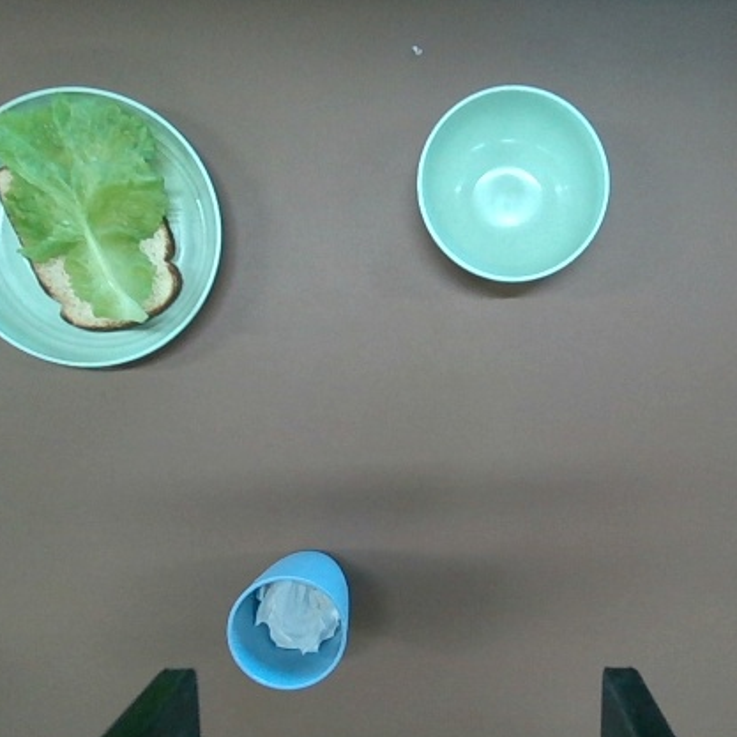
Say whether the outermost cup at (273, 665) is less than 0.2 m from the pincer tips. no
How far left/right must the TCP travel to sit in line with the green bowl at (513, 177) (meters)? No need to be exact. 0.06 m right
How far is the green bowl at (513, 177) displaced vertically from the end effector's aim, in the end effector frame (meters)? No need to be exact. 0.22 m up
